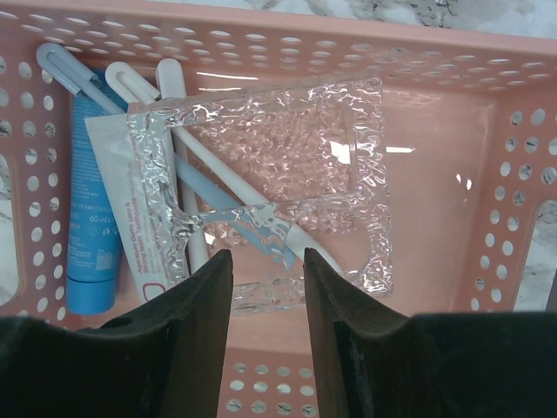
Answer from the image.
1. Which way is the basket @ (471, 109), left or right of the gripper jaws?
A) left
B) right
B)
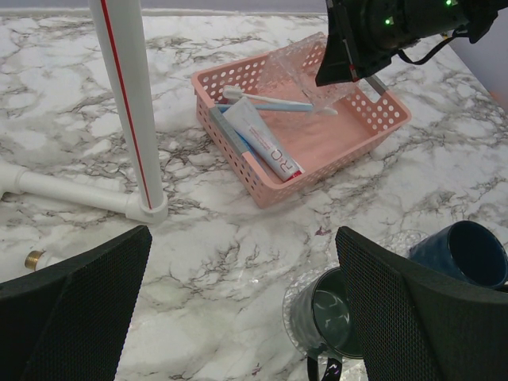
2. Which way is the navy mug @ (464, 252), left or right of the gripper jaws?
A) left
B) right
B)
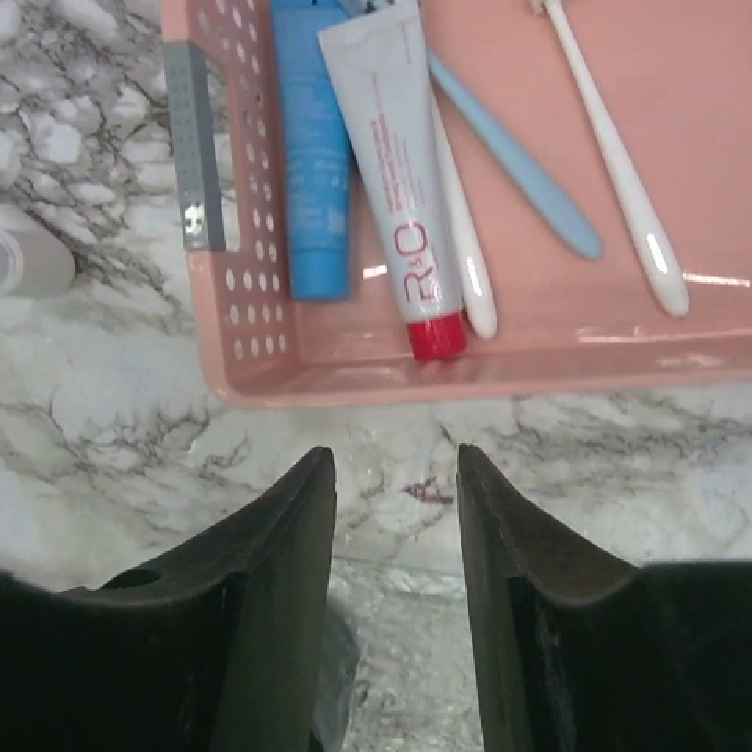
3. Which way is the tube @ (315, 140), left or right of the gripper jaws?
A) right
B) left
B)
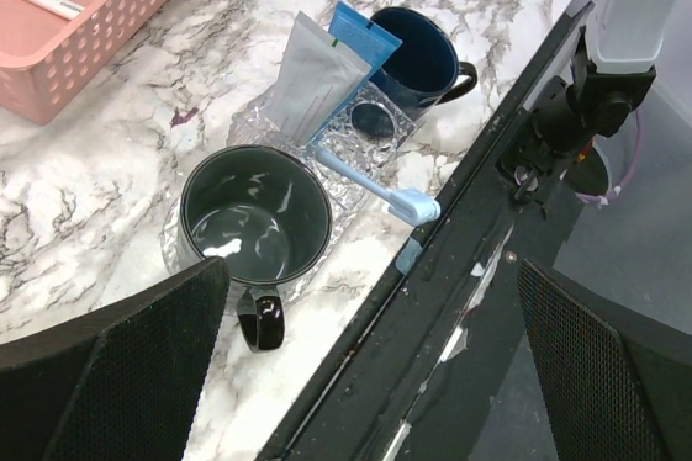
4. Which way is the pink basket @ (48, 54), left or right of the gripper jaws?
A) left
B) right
A)
